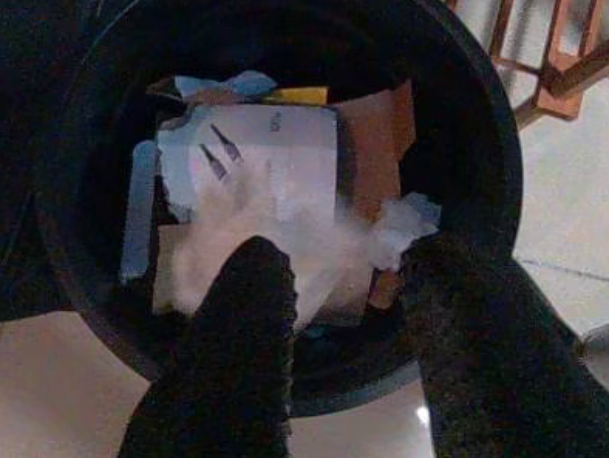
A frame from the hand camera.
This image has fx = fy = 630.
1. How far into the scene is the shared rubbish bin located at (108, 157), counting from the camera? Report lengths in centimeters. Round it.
39 cm from the camera.
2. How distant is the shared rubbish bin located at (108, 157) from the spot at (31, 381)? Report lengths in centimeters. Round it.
About 27 cm.
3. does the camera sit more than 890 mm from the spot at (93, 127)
no
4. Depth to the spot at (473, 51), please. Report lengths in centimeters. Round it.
Estimated at 34 cm.
